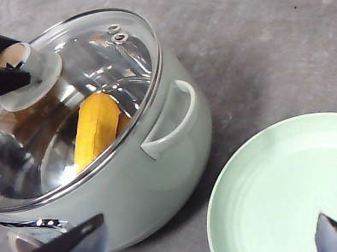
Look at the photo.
Input: Would you say the yellow-orange corn at x=96, y=129 is less than 50 cm from the gripper's fingertips? Return a boolean.
Output: True
